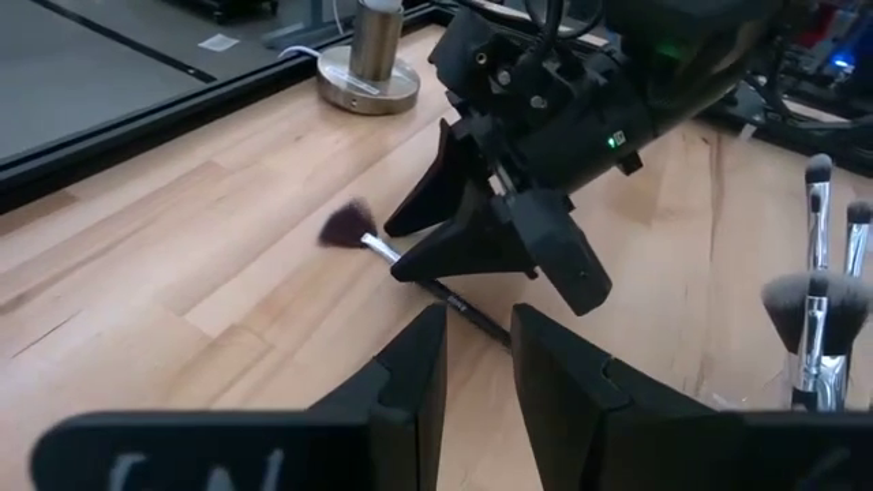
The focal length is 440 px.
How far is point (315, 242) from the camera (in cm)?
27.6
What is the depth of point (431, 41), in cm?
55.4
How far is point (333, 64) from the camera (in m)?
0.401
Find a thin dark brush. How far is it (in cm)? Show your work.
Location: (349, 222)
Endpoints: (325, 223), (375, 223)
Apparent size = 375 - 325 = 50 px
Actual size ≈ 3.3 cm
Distance = focal length · actual size / apparent size = 440 · 3.3 / 50 = 29.0 cm
